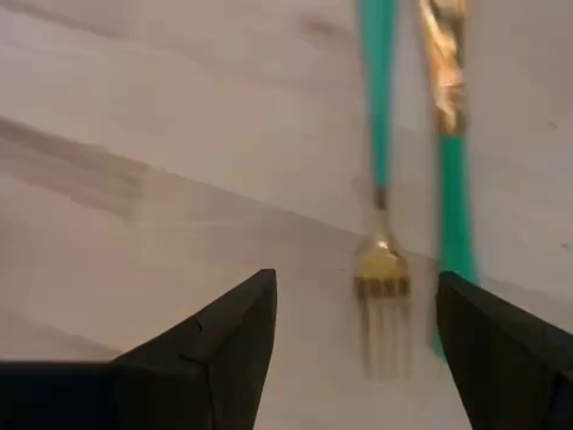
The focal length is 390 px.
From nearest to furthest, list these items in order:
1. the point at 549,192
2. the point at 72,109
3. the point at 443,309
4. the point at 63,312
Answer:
the point at 443,309 → the point at 549,192 → the point at 72,109 → the point at 63,312

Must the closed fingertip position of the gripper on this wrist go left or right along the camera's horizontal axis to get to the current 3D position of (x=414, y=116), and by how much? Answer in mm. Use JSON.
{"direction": "right", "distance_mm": 32}

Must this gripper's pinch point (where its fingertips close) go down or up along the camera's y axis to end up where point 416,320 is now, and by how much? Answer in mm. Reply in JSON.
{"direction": "down", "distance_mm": 29}

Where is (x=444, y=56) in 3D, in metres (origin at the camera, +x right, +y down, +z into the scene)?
(0.061, -0.061, 0.143)

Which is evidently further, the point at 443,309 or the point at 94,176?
the point at 94,176

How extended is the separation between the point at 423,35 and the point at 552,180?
79 mm

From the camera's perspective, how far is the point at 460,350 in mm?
85

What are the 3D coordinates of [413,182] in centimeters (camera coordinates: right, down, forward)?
(5.4, -1.4, 15.8)

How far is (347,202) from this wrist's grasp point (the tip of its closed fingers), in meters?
0.062

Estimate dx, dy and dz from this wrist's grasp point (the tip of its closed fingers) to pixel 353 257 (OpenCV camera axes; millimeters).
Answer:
(10, 0, 62)

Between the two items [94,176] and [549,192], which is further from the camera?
[94,176]

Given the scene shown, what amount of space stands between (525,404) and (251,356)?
0.051 meters

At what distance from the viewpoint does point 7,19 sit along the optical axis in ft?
0.562

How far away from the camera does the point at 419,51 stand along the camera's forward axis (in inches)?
5.74

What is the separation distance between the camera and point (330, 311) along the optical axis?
17.8 centimetres

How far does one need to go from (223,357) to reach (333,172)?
0.369 feet

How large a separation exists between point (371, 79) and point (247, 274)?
0.330 feet

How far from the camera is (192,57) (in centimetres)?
16.2

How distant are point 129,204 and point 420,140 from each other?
13.2 cm

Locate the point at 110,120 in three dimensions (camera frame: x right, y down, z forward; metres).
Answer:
(-0.076, -0.041, 0.174)

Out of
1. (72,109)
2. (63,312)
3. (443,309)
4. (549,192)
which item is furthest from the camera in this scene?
(63,312)

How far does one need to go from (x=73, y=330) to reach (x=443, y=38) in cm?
21.8

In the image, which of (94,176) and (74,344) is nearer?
(94,176)

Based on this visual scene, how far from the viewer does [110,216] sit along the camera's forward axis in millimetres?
185

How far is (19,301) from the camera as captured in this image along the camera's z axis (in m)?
0.205

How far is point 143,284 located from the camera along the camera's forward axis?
191 millimetres

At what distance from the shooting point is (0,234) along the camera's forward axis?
7.76 inches
